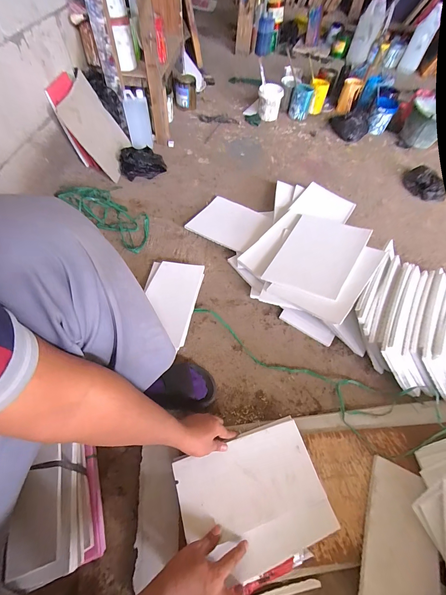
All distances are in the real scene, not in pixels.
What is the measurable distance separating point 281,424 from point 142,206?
0.870 m

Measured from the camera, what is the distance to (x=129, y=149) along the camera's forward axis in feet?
3.466

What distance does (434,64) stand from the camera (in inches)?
65.49

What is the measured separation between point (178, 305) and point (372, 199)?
912mm

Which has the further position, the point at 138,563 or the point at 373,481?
the point at 373,481

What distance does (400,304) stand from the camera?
682mm

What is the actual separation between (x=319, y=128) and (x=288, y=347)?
120.0 centimetres

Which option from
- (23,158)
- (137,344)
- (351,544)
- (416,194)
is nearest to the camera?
(137,344)

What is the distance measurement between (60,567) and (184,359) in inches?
16.81

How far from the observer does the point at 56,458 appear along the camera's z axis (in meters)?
0.478

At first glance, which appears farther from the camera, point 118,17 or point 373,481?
point 118,17

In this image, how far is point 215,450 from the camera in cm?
55.2

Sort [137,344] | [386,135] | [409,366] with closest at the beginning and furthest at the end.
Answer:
[137,344], [409,366], [386,135]

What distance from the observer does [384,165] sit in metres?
1.203

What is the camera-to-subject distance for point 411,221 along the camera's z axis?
1026 millimetres

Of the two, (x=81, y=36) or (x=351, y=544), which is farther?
(x=81, y=36)

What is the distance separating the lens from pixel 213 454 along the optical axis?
1.854ft

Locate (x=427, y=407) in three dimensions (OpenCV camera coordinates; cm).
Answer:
(51.0, 27.4, 65.2)

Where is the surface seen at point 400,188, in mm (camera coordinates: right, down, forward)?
(764, -470, 1124)

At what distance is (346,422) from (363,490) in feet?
0.437

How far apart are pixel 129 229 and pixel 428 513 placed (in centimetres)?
105.6

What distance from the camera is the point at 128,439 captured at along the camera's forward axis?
39.1cm

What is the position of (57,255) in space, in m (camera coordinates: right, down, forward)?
(-0.168, -0.043, 0.266)
